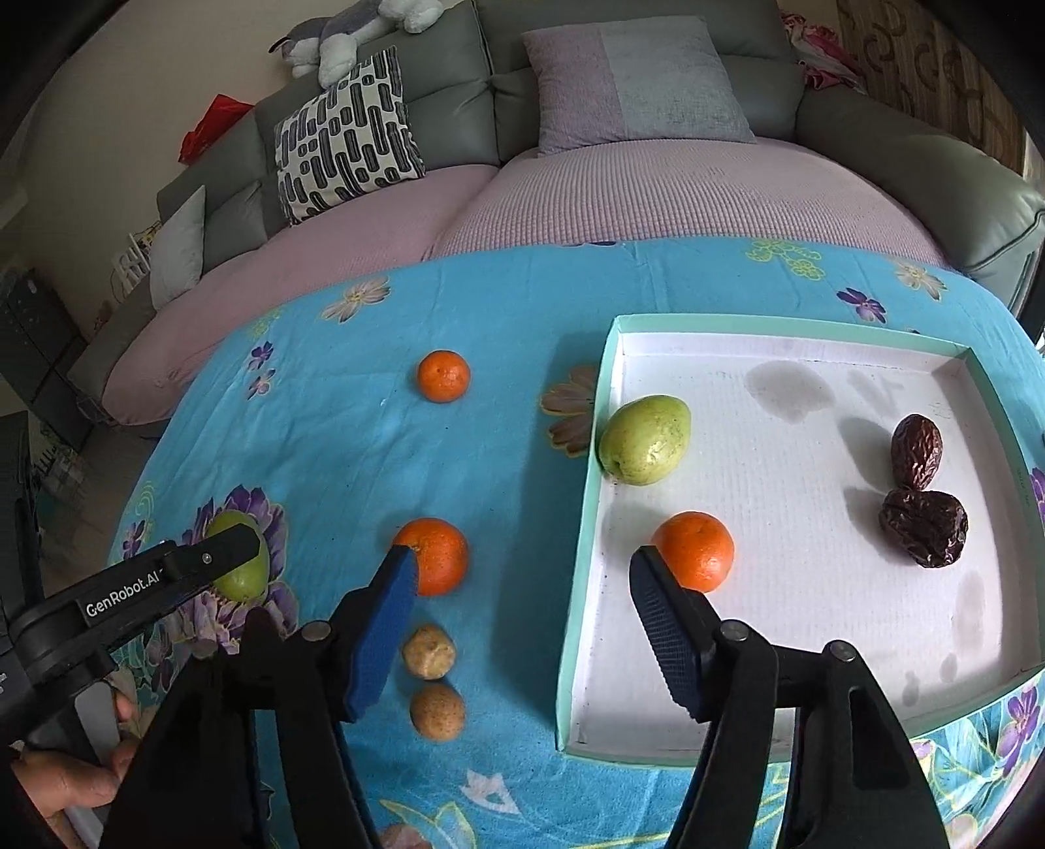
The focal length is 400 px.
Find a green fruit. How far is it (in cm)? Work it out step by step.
Location: (644, 443)
Edges: (609, 420), (682, 456)
Size in the image = sqrt((682 - 609)^2 + (456 - 420)^2) = 81 px
Physical size ≈ 3.7 cm
Distance from the camera = focal length * physical size / size in the image = 400 * 3.7 / 81 = 18.3 cm
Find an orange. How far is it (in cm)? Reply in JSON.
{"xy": [694, 543], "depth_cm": 14.0}
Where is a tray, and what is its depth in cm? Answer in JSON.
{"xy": [796, 405], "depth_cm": 19.1}
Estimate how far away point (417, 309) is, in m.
0.339
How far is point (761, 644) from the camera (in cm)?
6.5
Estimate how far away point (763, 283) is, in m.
0.256
